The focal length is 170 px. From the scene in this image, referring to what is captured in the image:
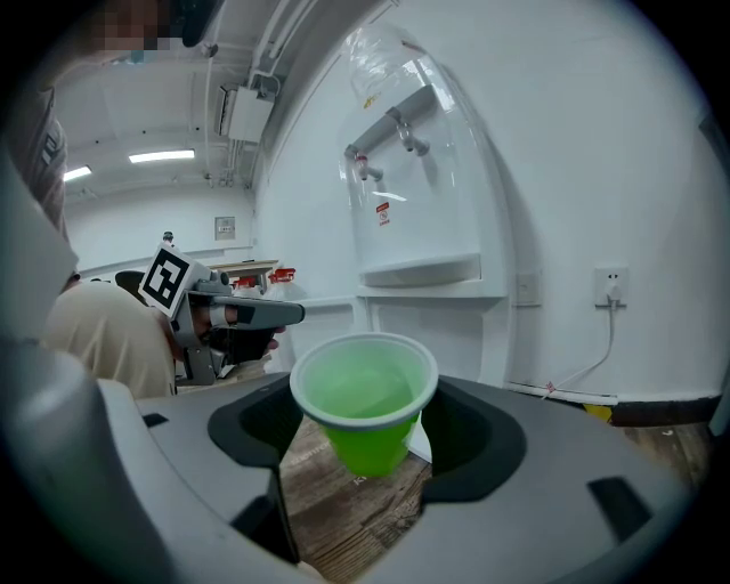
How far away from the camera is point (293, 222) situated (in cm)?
144.0

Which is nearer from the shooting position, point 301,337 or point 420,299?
point 420,299

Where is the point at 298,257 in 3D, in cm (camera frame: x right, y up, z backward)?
(-57.2, 27.4, -142.9)

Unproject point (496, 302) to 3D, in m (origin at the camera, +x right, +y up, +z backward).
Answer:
(0.188, -0.020, -0.210)

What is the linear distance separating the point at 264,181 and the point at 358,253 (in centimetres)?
321.0

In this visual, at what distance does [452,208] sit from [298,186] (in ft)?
4.930

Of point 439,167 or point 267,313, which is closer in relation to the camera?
point 267,313

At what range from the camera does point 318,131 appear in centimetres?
98.4

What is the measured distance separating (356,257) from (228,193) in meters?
4.725

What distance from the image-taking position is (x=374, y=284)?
1.077ft

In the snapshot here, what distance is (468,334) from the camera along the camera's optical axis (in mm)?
389

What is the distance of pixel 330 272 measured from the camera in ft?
3.413

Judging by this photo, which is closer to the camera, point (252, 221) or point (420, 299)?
point (420, 299)

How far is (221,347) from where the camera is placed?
7.35 inches

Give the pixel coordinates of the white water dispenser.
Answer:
(418, 195)

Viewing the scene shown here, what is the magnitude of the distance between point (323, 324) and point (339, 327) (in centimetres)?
4.7

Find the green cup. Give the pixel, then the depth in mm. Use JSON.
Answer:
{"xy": [362, 394], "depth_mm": 94}

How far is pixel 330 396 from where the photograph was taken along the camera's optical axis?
8.7cm

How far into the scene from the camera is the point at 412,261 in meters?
0.229
